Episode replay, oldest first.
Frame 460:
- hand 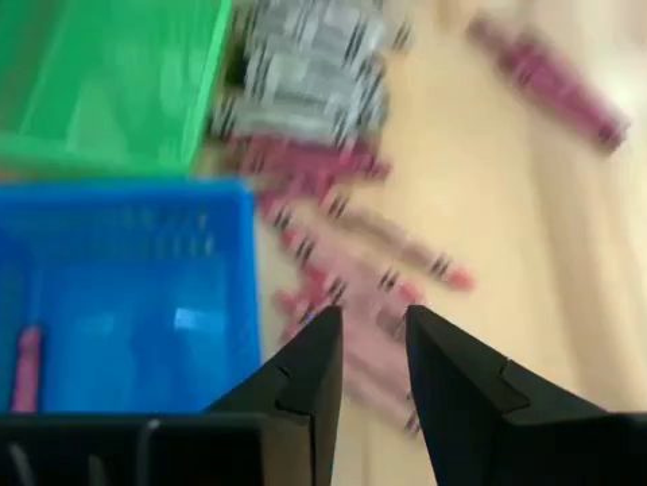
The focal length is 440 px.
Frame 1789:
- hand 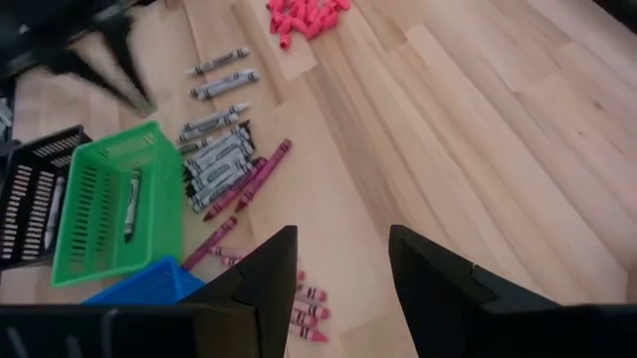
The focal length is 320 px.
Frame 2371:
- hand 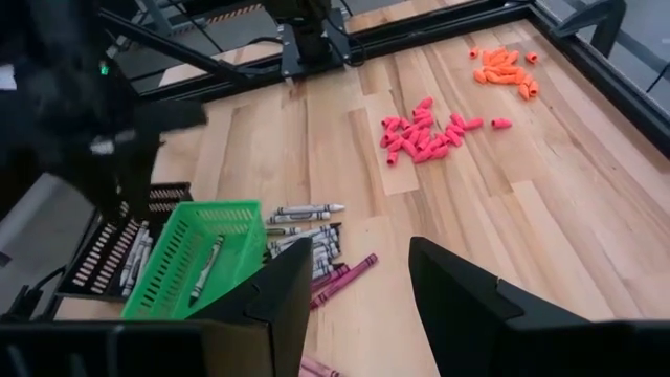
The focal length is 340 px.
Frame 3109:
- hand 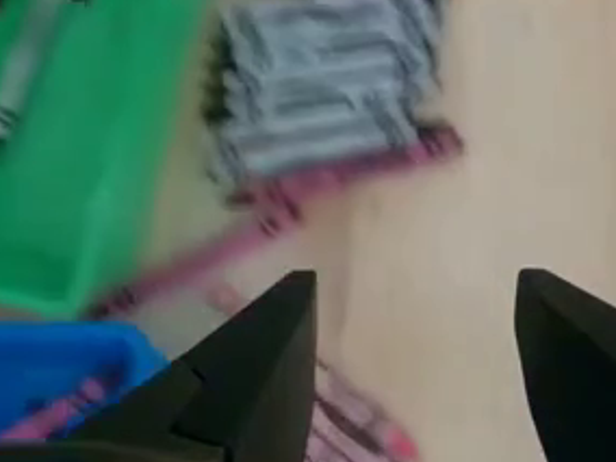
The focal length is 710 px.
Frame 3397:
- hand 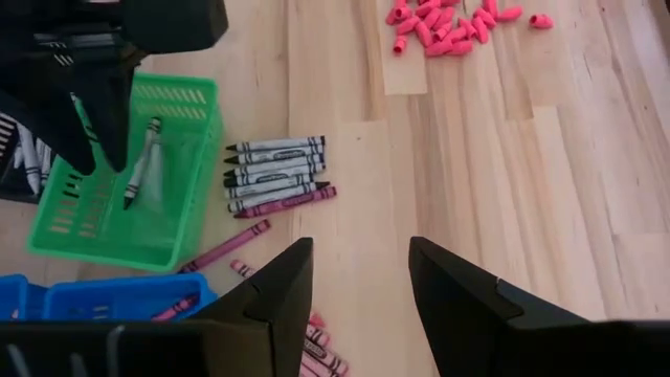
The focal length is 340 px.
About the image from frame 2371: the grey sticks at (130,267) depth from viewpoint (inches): 16.7
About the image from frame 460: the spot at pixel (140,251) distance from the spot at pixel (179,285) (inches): 0.9
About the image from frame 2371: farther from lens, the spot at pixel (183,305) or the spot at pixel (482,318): spot at pixel (183,305)
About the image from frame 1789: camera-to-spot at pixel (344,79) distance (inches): 13.9
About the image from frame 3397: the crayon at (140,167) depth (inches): 12.0
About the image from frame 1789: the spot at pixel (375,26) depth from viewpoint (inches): 14.5
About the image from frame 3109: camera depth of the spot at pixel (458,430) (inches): 9.7
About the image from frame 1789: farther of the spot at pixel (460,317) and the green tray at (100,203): green tray at (100,203)
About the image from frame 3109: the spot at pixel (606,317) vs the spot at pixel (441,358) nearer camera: spot at pixel (606,317)
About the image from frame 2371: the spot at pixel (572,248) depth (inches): 12.6
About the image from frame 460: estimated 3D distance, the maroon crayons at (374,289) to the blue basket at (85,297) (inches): 5.2
